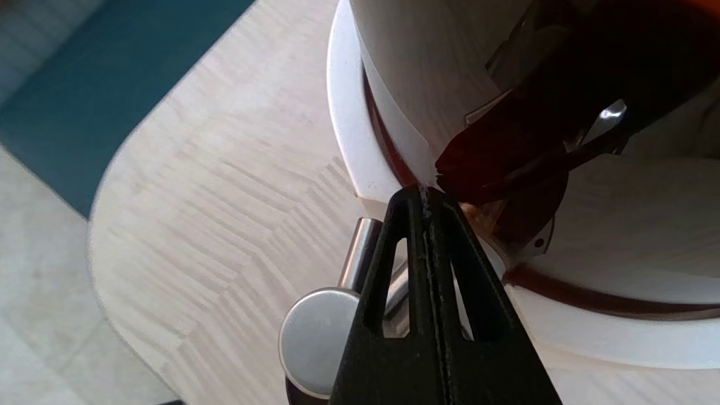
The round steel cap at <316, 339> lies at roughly 129 mm from the camera.
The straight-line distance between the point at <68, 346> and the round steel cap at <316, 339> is 1382 mm.
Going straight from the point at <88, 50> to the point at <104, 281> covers 747 mm.
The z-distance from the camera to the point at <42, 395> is 1198 mm.
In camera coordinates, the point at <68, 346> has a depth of 1228 mm.
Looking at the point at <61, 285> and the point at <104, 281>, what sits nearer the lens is the point at <104, 281>.
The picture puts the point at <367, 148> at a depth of 146 mm.
